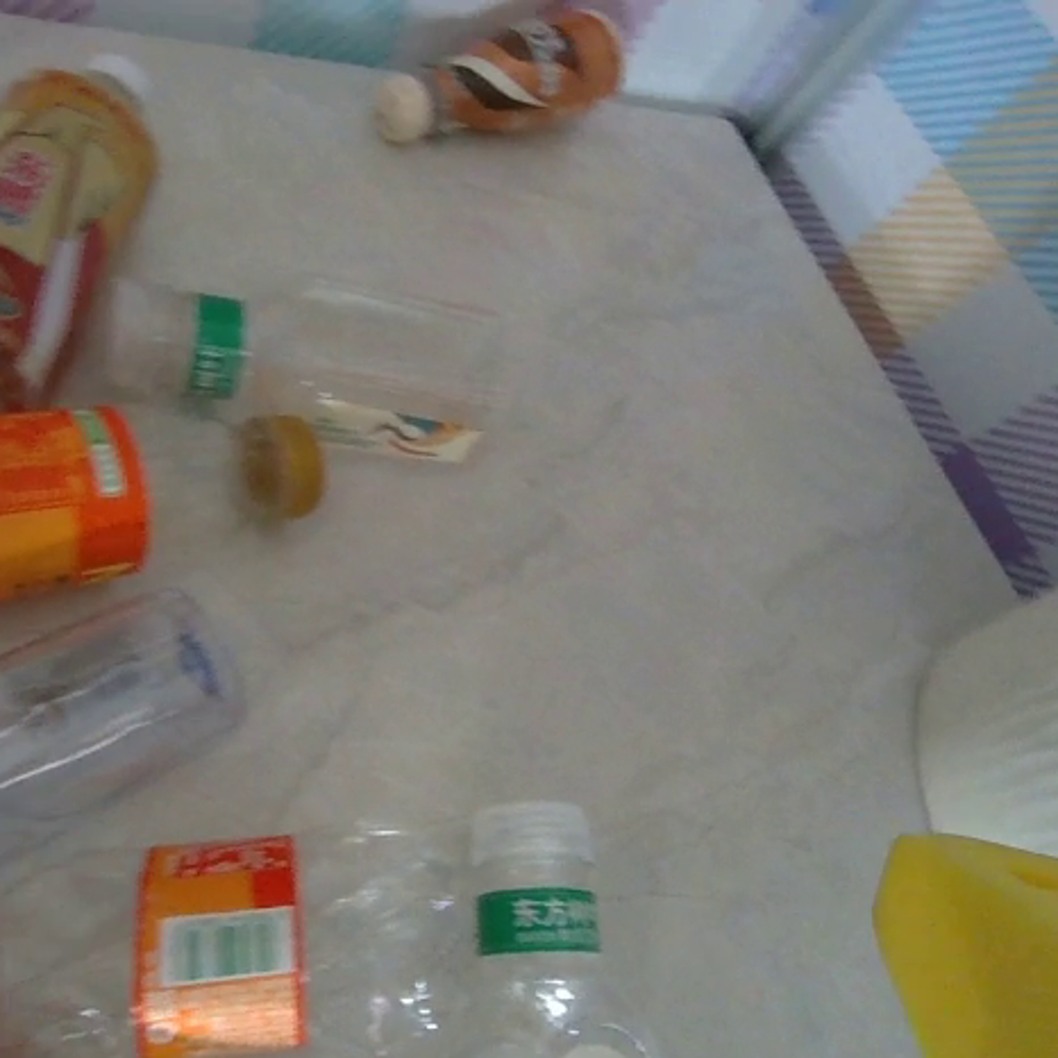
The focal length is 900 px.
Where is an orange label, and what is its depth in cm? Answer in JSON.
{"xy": [221, 943], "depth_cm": 22.2}
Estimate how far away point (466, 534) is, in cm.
39.3
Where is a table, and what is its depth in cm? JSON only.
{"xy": [709, 523], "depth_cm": 46.0}
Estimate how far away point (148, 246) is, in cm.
39.7
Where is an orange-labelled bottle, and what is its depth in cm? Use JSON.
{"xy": [5, 505], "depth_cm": 25.7}
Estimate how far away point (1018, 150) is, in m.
0.574
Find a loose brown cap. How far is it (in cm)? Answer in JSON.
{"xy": [282, 462], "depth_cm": 32.3}
